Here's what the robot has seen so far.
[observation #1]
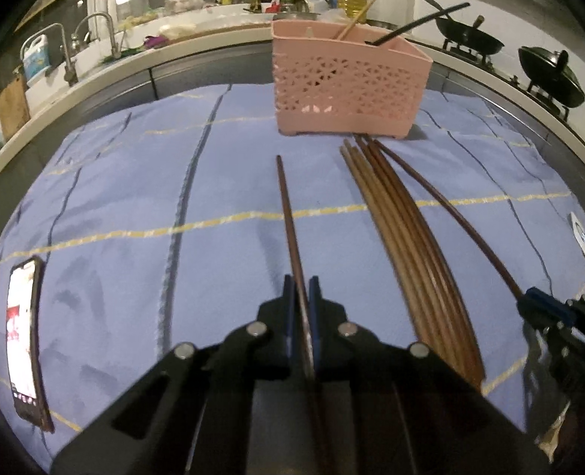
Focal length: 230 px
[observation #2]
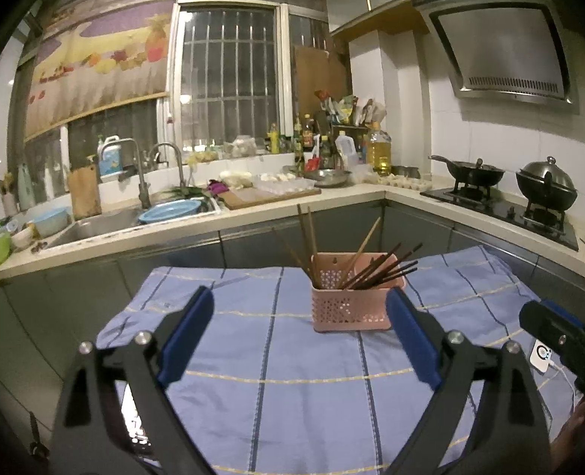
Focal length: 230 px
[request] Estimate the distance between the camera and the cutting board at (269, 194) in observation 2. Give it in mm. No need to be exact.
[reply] I'd say 906 millimeters.
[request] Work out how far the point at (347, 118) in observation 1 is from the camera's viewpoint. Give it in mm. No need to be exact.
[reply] Looks like 209 millimeters.
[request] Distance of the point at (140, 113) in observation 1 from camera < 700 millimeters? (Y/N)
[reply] Y
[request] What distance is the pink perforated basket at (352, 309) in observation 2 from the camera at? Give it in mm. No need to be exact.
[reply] Looks like 375 millimeters.
